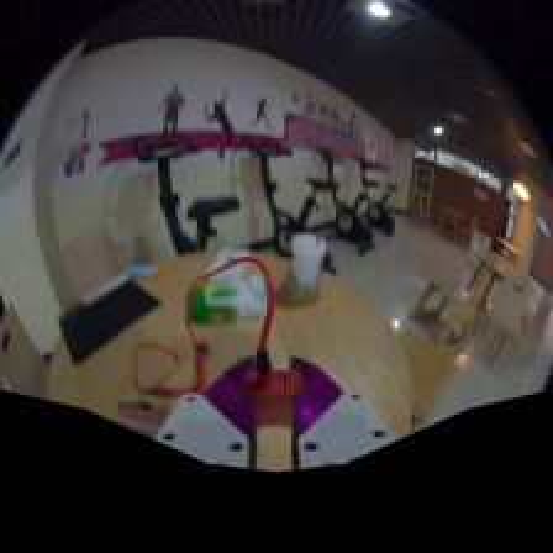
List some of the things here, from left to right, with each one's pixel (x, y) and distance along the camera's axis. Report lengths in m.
1. orange and blue object: [146, 270]; 0.629 m
2. black exercise bike: [176, 146]; 1.251 m
3. red charging cable: [201, 351]; 0.394 m
4. black exercise bike: [287, 225]; 2.061 m
5. white plastic cup: [307, 250]; 0.517 m
6. black exercise bike: [349, 223]; 3.043 m
7. black exercise bike: [376, 213]; 3.906 m
8. wooden chair: [433, 371]; 0.691 m

